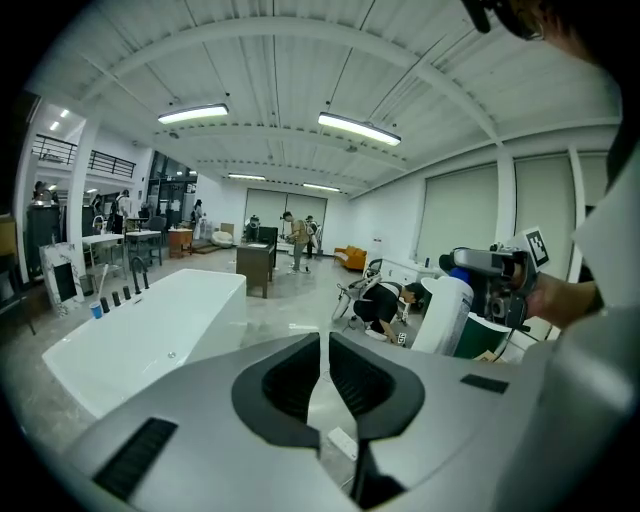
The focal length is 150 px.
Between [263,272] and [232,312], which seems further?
[263,272]

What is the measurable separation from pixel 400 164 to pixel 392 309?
9.729 ft

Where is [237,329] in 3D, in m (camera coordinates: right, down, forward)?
(-0.759, 0.631, 1.154)

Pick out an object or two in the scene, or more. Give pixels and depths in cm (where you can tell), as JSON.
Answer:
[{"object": "bottle", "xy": [440, 316], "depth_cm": 15.5}, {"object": "tub", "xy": [139, 335]}]

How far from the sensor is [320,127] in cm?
213.4

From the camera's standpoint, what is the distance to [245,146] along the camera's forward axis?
2884 millimetres

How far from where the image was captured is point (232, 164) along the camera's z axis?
12.618 feet

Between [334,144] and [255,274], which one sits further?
[334,144]

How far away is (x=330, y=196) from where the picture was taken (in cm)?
540.4

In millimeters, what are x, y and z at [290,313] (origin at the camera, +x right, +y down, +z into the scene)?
(-443, 741, 1920)

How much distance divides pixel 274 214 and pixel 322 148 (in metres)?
3.099

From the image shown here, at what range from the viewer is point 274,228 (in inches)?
131.07

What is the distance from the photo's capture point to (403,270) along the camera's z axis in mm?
2442

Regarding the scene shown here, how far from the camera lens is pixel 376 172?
3.723 meters

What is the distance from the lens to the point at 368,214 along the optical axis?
4844mm

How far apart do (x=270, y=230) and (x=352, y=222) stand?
3.432 m

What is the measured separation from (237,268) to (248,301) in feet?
1.653

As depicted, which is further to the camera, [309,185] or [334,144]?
[309,185]
